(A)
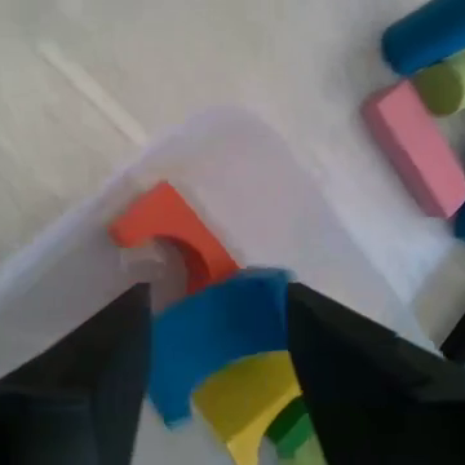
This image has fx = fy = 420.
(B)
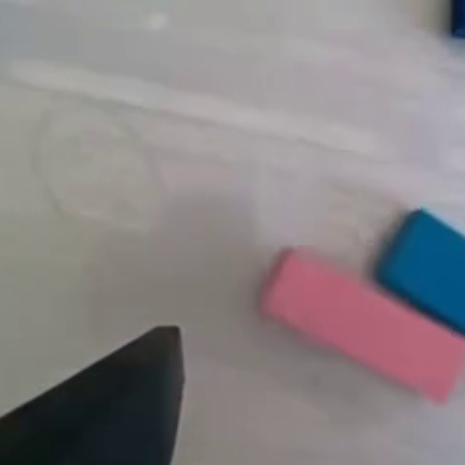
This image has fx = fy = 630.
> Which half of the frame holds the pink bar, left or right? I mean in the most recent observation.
right
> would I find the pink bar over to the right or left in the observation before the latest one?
right
